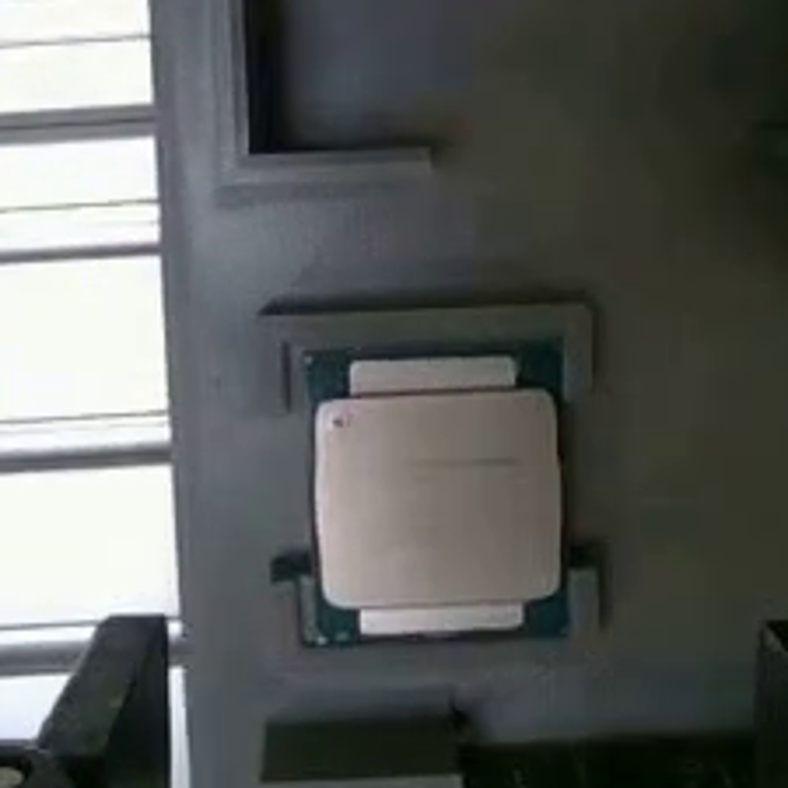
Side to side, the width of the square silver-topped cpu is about 1.6 in.
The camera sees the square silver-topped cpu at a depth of 9.1 in.
